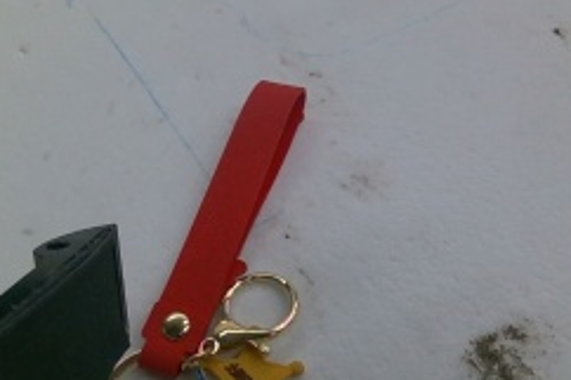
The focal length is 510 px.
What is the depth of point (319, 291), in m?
0.165
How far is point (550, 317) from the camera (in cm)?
16.3
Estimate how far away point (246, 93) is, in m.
0.207
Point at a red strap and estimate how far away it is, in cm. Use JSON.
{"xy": [208, 265], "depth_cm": 15.9}
